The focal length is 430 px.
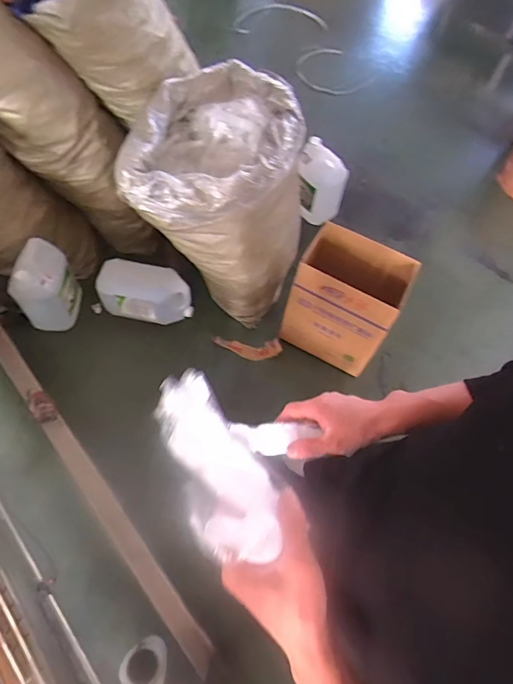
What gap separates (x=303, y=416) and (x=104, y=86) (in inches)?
52.56

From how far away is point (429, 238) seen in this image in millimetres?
2089

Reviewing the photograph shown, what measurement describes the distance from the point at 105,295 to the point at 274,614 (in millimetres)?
1461

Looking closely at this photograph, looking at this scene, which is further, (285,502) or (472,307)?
(472,307)

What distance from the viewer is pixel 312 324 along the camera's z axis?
157.0cm

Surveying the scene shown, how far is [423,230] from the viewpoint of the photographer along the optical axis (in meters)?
2.110

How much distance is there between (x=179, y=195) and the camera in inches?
50.68

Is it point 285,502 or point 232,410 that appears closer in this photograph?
point 285,502

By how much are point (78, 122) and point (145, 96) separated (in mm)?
244

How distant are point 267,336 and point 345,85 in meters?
1.660

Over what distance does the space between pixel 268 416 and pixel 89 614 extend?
2.748 feet

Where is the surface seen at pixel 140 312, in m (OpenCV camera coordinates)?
(-0.444, -0.112, 1.648)

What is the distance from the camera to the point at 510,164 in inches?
87.36

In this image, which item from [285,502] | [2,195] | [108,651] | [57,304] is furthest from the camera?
[57,304]

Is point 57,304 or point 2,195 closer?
point 2,195

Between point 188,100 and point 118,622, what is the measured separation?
1.660 m

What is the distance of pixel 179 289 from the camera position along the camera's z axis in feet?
5.391

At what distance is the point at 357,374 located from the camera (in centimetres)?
166.5

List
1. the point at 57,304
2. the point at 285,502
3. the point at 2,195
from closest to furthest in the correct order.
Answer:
1. the point at 285,502
2. the point at 2,195
3. the point at 57,304

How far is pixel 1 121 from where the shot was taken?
51.31 inches

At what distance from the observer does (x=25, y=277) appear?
1.481 meters

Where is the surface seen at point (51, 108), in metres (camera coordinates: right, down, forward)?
(-0.644, -0.734, 1.353)

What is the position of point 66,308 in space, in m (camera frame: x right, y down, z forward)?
(-0.712, -0.126, 1.616)
